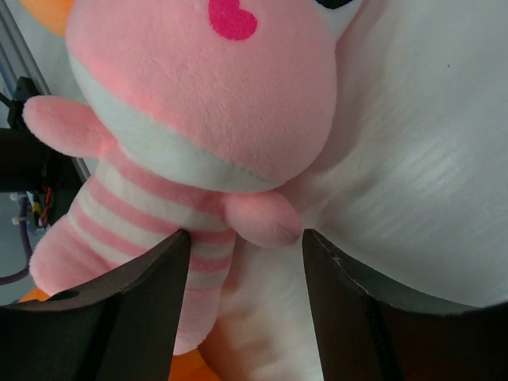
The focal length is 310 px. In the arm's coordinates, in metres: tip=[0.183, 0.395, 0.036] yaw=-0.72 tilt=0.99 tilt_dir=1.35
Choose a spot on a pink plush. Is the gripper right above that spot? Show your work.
Pink plush: pixel (210, 94)
Going straight down, the gripper lands at: (246, 235)
Offset right in the image ≈ 0.018 m (measured parallel to the ground, though from here the point appears left of the landing spot)
Offset up in the image ≈ 0.053 m
Image right, in the arm's axes = (cos(yaw), sin(yaw)) = (cos(-0.72), sin(-0.72)) = (0.752, -0.659)
Image up, in the arm's axes = (-sin(yaw), cos(yaw)) = (0.659, 0.752)
Move = offset right · image right + offset up · image up = 0.018 · (0.752, -0.659) + 0.053 · (0.659, 0.752) = (0.048, 0.028) m
Target = tip + move = (0.183, 0.395) + (0.048, 0.028) = (0.231, 0.423) m
Distance to move = √(0.048² + 0.028²) = 0.056 m
Lined up (within 0.02 m)? 0.056 ≥ 0.02, so no
